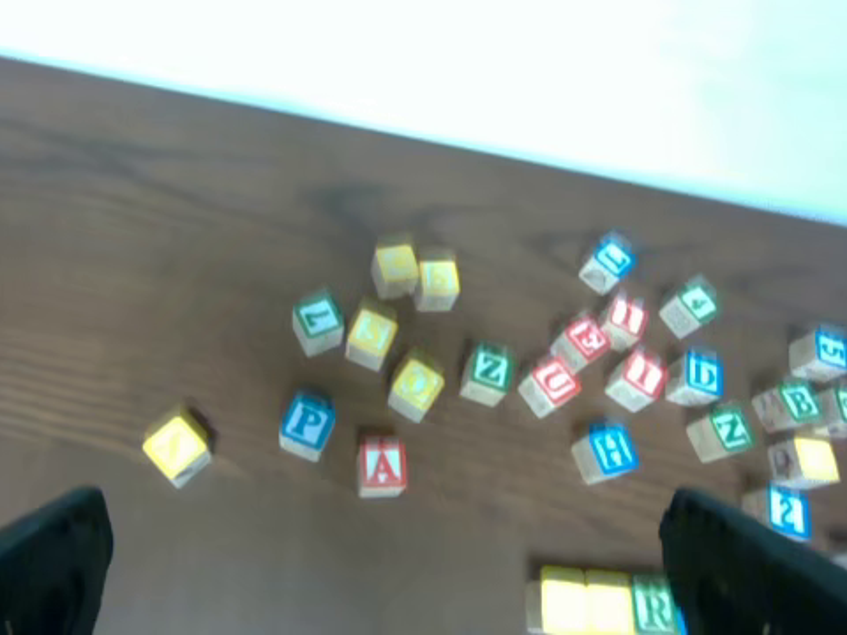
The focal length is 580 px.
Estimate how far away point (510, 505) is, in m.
0.41
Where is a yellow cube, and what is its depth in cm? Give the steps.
Pixel: (175, 447)
Opposite edges: (159, 425), (199, 469)
Apparent span = √((199 - 159)² + (469 - 425)²) = 59 px
Physical span ≈ 3.9 cm
Distance = focal length · physical span / apparent span = 580 · 3.9 / 59 = 38.3 cm
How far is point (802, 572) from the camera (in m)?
0.07
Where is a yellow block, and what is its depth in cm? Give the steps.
Pixel: (563, 581)
Opposite edges: (542, 600), (586, 600)
Apparent span = 586 - 542 = 44 px
Physical span ≈ 2.9 cm
Distance = focal length · physical span / apparent span = 580 · 2.9 / 44 = 38.2 cm
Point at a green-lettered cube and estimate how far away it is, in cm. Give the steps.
Pixel: (489, 369)
Opposite edges: (467, 366), (510, 381)
Apparent span = √((510 - 467)² + (381 - 366)²) = 46 px
Physical span ≈ 3.4 cm
Distance = focal length · physical span / apparent span = 580 · 3.4 / 46 = 42.9 cm
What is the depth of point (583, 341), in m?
0.45
